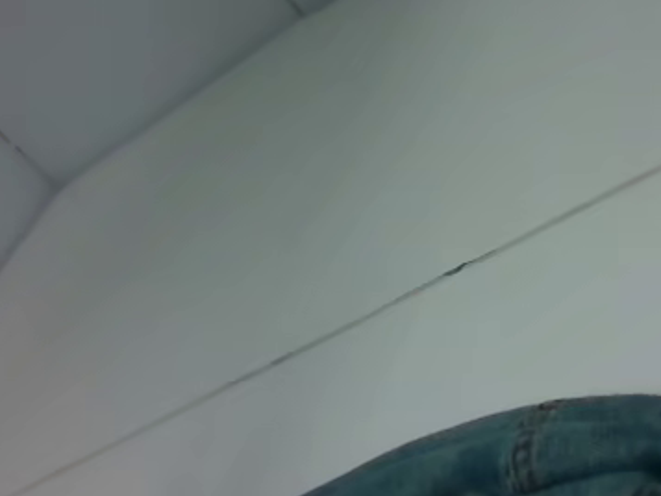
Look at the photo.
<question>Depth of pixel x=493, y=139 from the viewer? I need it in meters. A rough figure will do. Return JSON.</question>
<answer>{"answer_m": 0.57}</answer>
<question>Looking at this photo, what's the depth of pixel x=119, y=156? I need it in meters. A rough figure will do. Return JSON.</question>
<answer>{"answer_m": 1.23}</answer>
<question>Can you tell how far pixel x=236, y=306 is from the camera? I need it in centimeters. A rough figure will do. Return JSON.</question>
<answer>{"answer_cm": 66}</answer>
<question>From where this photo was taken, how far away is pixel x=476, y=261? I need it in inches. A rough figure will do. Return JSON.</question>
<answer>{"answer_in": 19}</answer>
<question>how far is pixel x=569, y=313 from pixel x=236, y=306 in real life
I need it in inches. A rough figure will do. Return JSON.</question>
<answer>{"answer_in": 11}</answer>
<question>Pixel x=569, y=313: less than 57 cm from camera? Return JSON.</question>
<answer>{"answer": true}</answer>
